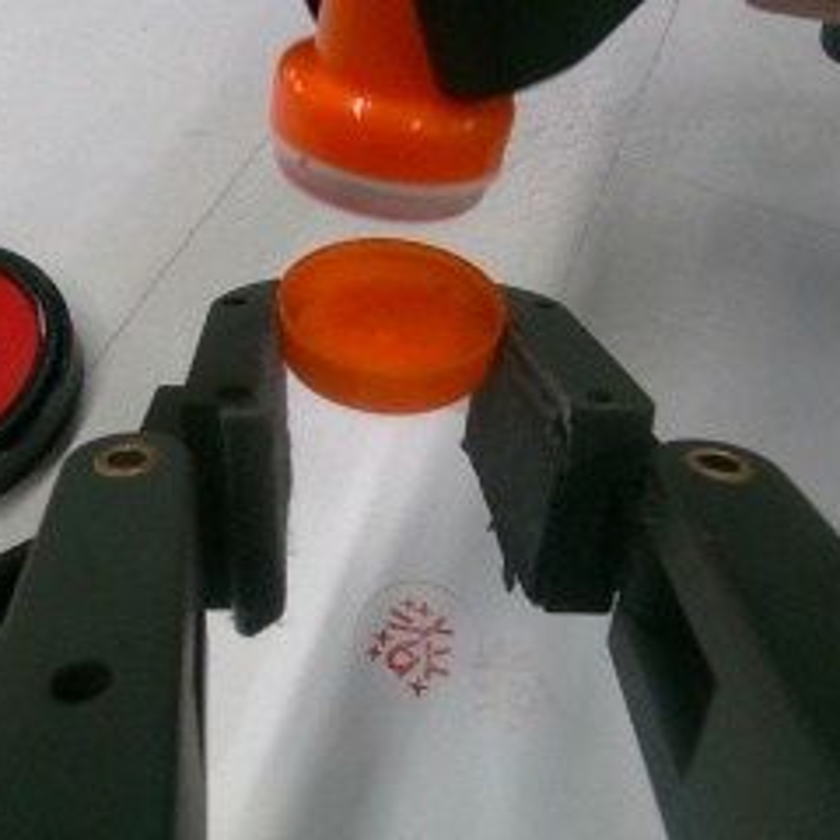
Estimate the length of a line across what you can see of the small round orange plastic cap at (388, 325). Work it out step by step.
Real size: about 2.6 cm
Opposite edges: (281, 325), (502, 325)
Size in the image = 502 - 281 = 221 px
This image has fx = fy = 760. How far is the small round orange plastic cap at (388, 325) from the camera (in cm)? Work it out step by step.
Depth = focal length * real size / size in the image = 760 * 2.6 / 221 = 8.9 cm
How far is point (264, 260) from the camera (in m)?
0.19
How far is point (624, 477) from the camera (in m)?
0.08
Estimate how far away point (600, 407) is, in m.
0.08
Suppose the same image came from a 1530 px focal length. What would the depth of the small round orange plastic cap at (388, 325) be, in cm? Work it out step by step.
Depth = focal length * real size / size in the image = 1530 * 2.6 / 221 = 18.0 cm
